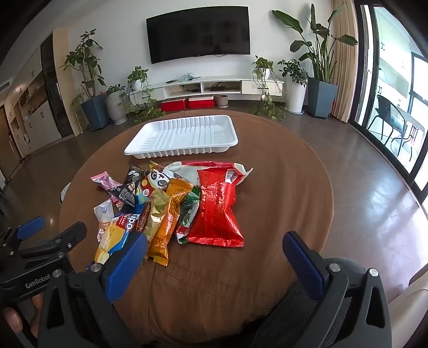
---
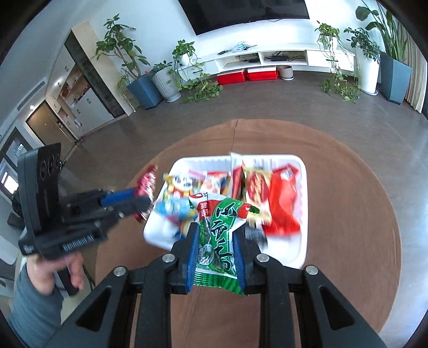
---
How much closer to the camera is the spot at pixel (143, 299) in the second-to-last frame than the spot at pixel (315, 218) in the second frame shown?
0.078 meters.
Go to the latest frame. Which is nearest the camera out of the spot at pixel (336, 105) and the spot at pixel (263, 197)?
The spot at pixel (263, 197).
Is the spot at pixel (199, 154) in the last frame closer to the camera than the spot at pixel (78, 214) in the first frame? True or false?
False.
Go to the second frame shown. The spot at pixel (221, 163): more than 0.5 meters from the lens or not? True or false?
False.
